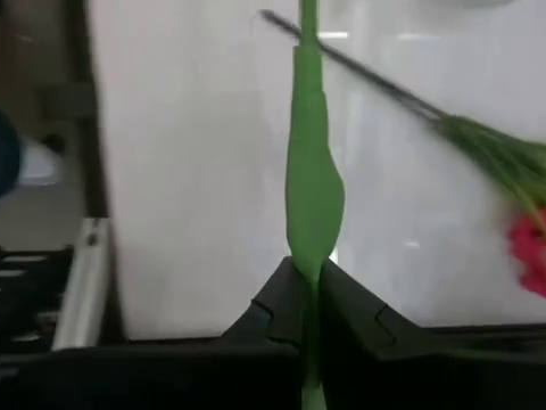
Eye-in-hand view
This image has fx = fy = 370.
In this picture, how far from the camera is the point at column 182, row 180? Roughly is fine. Say it as you would aloud. twenty-eight centimetres
In this picture, how far from the camera is the point at column 203, row 146? Roughly is fine. Say it as you would aloud. twenty-seven centimetres
In this picture, how far from the camera is the point at column 157, row 279? Roughly is fine. Say it as you would aloud. twenty-nine centimetres
In this picture, how far from the camera is the point at column 100, row 139? Roughly is fine. Say it as you would aloud. twenty-six centimetres
In this picture, how far from the camera is the point at column 174, row 27? Roughly is fine. Say it as you would aloud. twenty-five centimetres
In this picture, how far from the camera is the point at column 134, row 111? Roughly is fine. Say it as you would aloud. twenty-six centimetres
